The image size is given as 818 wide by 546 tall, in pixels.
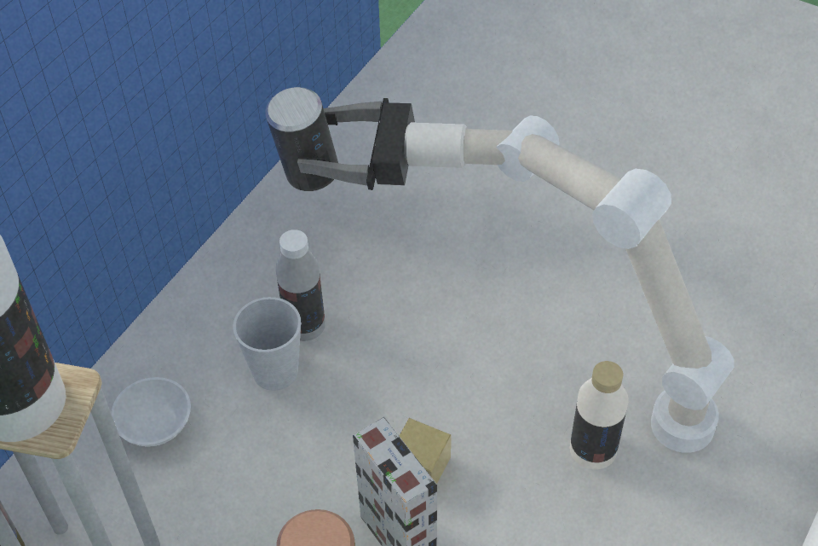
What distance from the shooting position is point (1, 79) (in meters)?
1.51

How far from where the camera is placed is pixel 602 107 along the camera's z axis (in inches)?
66.27

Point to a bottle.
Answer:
[301,282]

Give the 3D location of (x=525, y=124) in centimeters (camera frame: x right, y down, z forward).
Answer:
(13.2, -16.8, 142.6)

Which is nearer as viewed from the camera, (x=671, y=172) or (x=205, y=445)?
(x=205, y=445)

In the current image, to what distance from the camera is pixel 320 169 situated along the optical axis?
4.765 feet

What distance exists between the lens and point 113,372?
4.691 feet

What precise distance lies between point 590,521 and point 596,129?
57.5 cm

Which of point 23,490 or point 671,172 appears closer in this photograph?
point 23,490

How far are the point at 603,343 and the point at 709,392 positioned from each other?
0.667 feet

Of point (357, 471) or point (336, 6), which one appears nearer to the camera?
point (357, 471)

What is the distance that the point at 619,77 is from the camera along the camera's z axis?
5.643 feet

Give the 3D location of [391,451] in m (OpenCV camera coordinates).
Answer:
(-0.016, 0.167, 1.169)

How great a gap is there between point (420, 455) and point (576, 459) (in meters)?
0.17

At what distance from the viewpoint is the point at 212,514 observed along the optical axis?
131.6 centimetres

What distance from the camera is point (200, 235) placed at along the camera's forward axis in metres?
2.08

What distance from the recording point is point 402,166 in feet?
4.71

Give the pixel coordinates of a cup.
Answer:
(268, 333)

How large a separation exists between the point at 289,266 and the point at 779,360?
0.56 m
